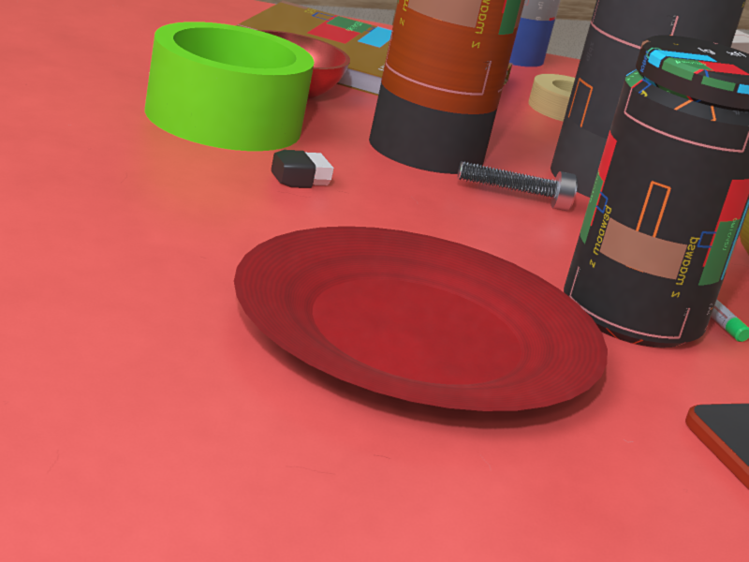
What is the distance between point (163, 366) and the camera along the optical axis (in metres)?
0.544

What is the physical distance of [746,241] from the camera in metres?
0.766

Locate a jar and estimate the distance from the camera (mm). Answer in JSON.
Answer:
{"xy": [667, 195], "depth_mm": 618}

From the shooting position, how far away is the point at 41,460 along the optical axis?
0.469 metres

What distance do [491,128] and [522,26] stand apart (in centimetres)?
27.4

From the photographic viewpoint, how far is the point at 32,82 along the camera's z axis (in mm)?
820

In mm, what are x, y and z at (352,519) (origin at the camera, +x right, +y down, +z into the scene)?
(-8, 86, 475)

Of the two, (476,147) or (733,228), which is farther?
(476,147)

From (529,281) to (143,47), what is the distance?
0.396 m

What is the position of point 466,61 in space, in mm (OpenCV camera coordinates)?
(55, -132, 792)

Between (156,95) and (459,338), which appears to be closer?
(459,338)

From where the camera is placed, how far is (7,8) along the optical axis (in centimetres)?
94.9

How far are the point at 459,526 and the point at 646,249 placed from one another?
0.673 feet

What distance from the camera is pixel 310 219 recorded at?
0.715 metres

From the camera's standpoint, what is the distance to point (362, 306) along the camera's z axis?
2.044ft

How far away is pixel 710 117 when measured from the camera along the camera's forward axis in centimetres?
60.1

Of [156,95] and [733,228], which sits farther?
[156,95]
